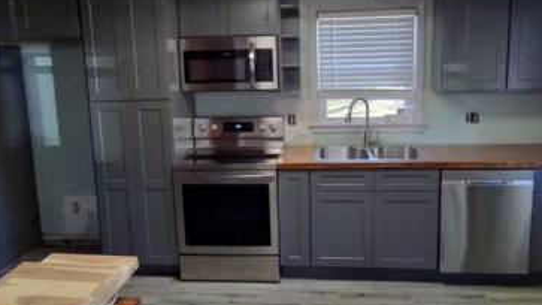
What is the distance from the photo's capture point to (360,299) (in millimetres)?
2959

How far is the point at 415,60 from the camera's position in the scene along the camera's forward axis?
343cm

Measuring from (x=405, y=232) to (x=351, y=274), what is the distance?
1.73 ft

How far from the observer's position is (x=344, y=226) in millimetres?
3121

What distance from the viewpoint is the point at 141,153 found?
320cm

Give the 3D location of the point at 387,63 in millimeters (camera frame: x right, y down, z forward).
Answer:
(970, -742, 3472)

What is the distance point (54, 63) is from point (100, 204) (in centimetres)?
137

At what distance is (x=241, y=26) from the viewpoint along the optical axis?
3.17 m

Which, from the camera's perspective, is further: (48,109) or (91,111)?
(48,109)

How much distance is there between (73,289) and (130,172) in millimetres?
2233

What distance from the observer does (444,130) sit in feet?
11.5

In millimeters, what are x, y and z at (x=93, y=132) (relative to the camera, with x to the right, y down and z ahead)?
(-1328, -157, 3210)

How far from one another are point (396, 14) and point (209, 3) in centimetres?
150

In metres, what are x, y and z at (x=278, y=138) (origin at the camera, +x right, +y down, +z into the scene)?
(0.07, -0.12, 3.55)

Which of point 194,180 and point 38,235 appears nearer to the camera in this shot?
point 194,180

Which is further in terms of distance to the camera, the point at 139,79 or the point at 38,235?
the point at 38,235

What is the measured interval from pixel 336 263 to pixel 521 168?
1.44 metres

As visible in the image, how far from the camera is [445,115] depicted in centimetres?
348

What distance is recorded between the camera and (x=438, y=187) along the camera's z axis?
2.95 m

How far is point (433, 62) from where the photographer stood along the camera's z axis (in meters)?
3.29

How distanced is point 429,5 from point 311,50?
1006 mm
